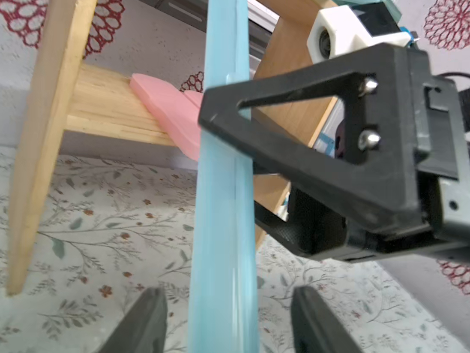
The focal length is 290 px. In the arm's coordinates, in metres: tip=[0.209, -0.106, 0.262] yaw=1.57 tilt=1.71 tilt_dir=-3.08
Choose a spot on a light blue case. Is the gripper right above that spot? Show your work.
Light blue case: pixel (223, 313)
Going straight down, the gripper lands at: (232, 309)
Offset right in the image ~ -0.002 m
Offset up in the image ~ 0.001 m
Image right, in the arm's axes = (cos(yaw), sin(yaw)) = (cos(1.57), sin(1.57)) = (0.001, 1.000)
Image up, in the arm's axes = (-sin(yaw), cos(yaw)) = (-1.000, 0.001)
Move = offset right * image right + offset up * image up = -0.002 * (0.001, 1.000) + 0.001 * (-1.000, 0.001) = (-0.001, -0.002) m
New position = tip + move = (0.209, -0.106) + (-0.001, -0.002) = (0.208, -0.108) m
Length of the move = sqrt((-0.001)**2 + (-0.002)**2) = 0.002 m
Lined up (within 0.02 m)? 0.002 < 0.02, so yes
